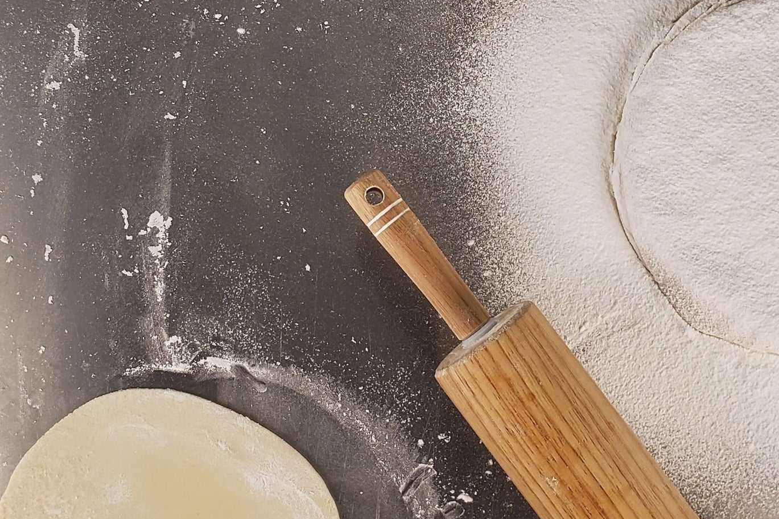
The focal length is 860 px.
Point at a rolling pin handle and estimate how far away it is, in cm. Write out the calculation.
Location: (415, 251)
Edge pixels: (358, 178), (477, 330)
Apparent size = sqrt((477 - 358)^2 + (330 - 178)^2) = 193 px
True size ≈ 9.1 cm
Distance = focal length * true size / apparent size = 860 * 9.1 / 193 = 40.5 cm
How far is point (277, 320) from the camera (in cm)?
45.6
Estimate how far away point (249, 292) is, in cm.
45.7
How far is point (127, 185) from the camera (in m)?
0.461
